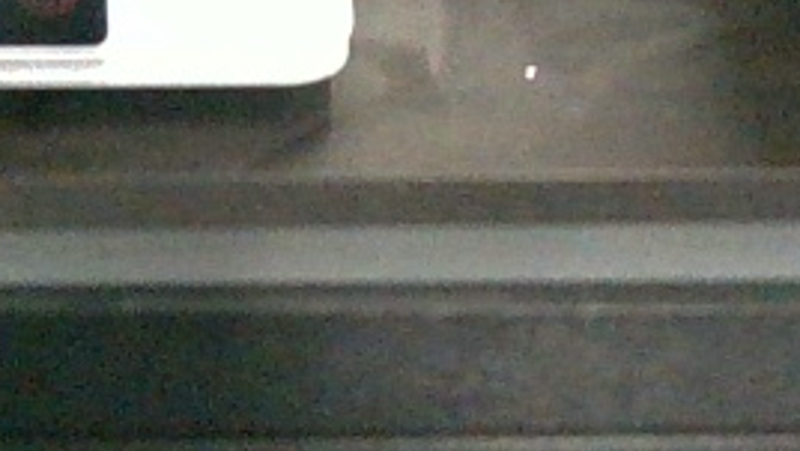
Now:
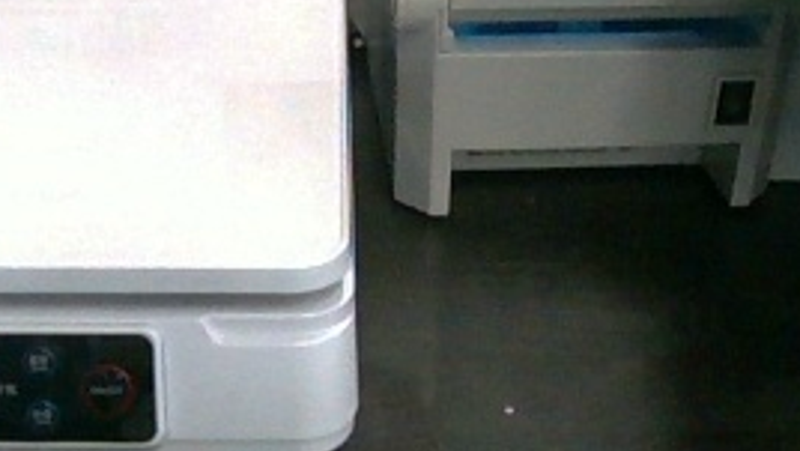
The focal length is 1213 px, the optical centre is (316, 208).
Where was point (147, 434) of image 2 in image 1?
[96, 36]
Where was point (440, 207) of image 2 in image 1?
out of view
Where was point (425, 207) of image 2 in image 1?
out of view
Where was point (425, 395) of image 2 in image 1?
[431, 66]
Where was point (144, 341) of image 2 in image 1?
out of view
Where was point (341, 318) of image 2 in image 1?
out of view
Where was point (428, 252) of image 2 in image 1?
out of view
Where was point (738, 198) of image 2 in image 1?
out of view
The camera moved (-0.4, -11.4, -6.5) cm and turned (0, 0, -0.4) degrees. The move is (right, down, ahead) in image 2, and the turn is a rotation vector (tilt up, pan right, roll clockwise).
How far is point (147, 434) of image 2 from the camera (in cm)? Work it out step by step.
Same point in image 1: (96, 36)
Lens distortion: small
Corrected for the turn = (96, 36) rotated by (0, 0, 0.4) degrees = (97, 34)
Disparity in y = 34 - 434 = -400 px
Pixels from centre = 34 - 208 = -174 px
Depth = (focal length × move down - pixels from centre × move ahead) / disparity = (1213 × (-11.4) - (-174) × (-6.5)) / (-400) = (-13828.2 - 1131) / (-400) = -14959.2 / (-400) = 37.4 cm
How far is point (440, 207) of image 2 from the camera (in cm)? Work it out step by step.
Same point in image 1: out of view, so can't triangulate
Estimated depth ≈ 55.9 cm
